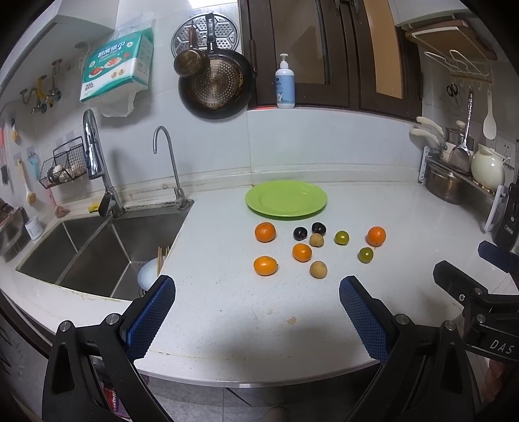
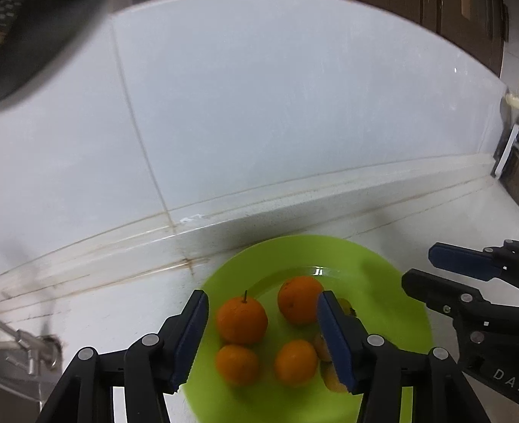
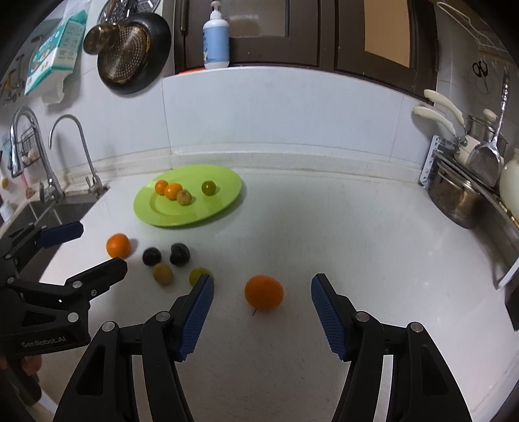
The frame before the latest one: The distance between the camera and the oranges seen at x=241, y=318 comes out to 0.156 m.
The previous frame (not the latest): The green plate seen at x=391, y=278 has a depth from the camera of 0.191 m.
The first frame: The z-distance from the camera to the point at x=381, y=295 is 0.251 m.
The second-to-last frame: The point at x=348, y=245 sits 0.221 m from the camera.
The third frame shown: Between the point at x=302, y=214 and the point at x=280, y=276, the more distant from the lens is the point at x=302, y=214.
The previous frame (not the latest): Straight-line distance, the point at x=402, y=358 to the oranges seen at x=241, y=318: 0.119 m.
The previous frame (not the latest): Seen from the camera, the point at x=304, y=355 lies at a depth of 0.139 m.
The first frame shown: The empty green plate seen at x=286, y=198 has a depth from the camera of 0.543 m.
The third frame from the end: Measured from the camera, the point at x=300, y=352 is 0.199 m away.
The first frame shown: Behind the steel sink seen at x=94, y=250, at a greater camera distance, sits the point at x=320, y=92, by 0.080 m.
